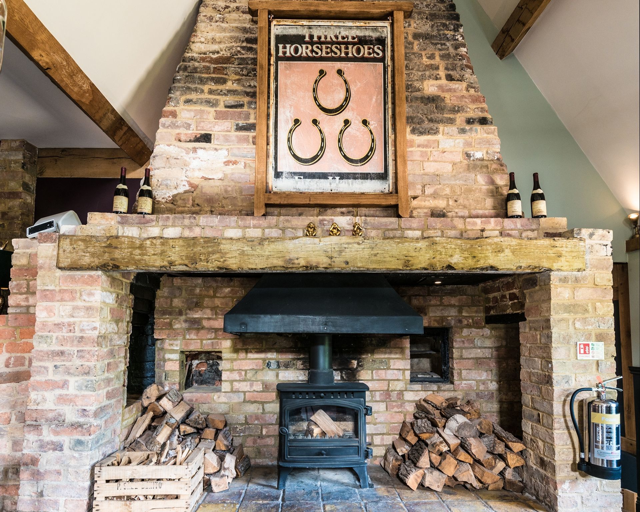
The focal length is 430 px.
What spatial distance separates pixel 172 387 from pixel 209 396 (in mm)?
291

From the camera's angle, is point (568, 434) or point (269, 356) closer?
point (568, 434)

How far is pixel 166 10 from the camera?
310 cm

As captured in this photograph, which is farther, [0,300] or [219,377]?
[219,377]

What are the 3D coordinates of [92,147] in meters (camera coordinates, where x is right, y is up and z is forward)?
(-2.23, 1.06, 4.19)

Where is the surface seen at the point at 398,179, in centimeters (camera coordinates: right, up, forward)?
(53, 52, 287)

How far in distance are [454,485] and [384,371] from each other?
910mm

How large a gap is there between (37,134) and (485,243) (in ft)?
12.9

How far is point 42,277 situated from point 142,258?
2.01ft

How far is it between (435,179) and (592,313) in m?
1.30

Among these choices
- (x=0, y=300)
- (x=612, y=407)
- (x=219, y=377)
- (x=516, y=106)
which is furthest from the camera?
(x=516, y=106)

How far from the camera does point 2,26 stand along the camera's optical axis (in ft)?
4.49

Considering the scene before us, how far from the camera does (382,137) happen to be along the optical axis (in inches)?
117

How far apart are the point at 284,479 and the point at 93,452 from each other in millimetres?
1189

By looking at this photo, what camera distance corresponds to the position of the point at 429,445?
2.97 metres

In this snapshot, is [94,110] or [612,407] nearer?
[612,407]

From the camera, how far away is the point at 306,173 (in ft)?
9.53

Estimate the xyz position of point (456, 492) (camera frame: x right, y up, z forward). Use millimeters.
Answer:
(896, -1559, 2807)

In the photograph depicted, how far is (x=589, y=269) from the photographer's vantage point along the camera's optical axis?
2652 millimetres

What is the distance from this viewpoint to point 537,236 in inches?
111

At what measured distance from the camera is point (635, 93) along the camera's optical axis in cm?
121

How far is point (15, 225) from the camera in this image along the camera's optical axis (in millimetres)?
3877

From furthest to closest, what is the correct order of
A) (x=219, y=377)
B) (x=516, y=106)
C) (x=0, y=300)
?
(x=516, y=106) > (x=219, y=377) > (x=0, y=300)
